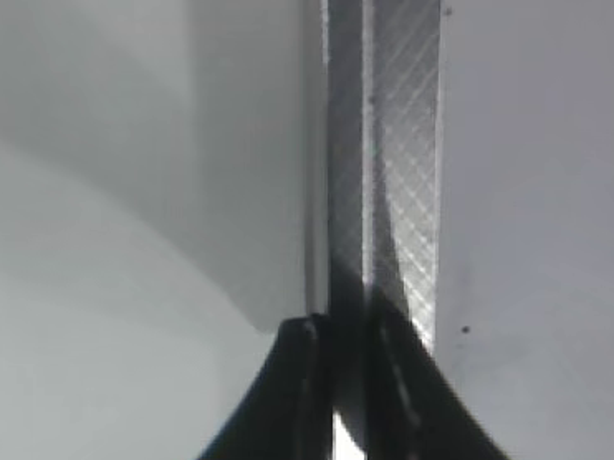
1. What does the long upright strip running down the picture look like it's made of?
It looks like shiny, silvery metal, though it could be a metallic-looking plastic or tape.
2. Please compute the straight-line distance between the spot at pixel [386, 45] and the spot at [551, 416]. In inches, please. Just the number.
3.3
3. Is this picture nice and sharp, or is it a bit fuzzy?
It's rather fuzzy, with soft edges, especially on the dark shapes at the bottom.
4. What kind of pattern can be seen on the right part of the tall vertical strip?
Fine crisscrossing diagonal lines
